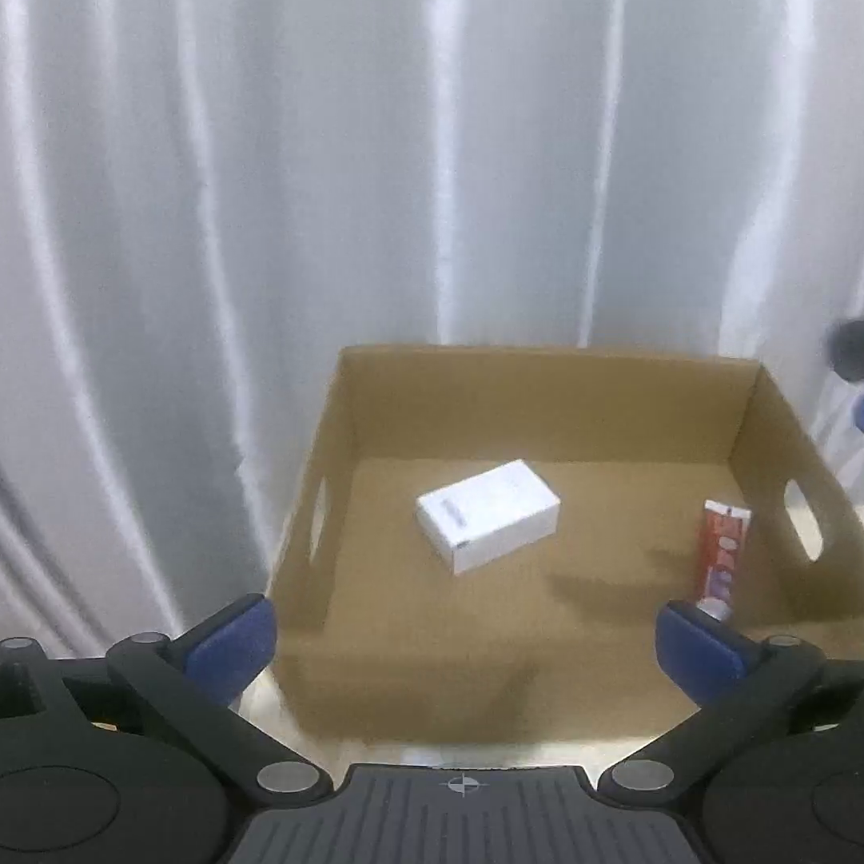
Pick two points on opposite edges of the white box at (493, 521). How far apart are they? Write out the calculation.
True size ≈ 6.3 cm
Edge pixels: (474, 476), (507, 553)
Size in pixels = √((507 − 474)² + (553 − 476)²) = 84 px
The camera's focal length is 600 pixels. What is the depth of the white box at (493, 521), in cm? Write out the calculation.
Depth = focal length × true size ÷ size in pixels = 600 × 6.3 ÷ 84 = 45.0 cm
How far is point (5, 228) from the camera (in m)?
0.376
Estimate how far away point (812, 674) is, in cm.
8.1
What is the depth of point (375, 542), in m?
0.433
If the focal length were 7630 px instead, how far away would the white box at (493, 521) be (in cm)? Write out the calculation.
Depth = focal length × true size ÷ size in pixels = 7630 × 6.3 ÷ 84 = 572.2 cm
